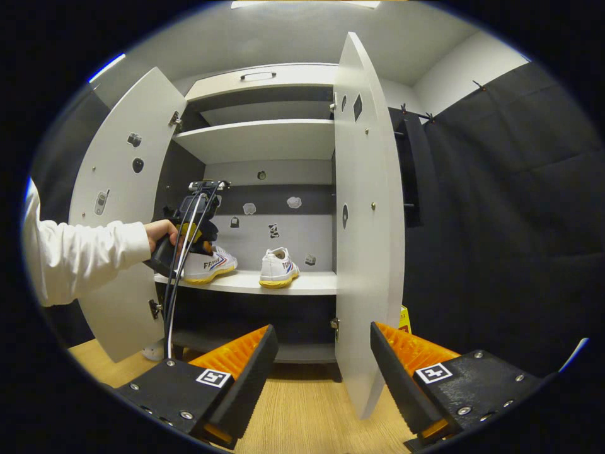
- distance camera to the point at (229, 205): 0.710 m
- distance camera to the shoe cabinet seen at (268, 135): 0.513 m
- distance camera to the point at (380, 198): 0.171 m
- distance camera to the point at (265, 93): 0.479 m
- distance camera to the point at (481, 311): 0.505 m
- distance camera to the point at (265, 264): 0.401 m
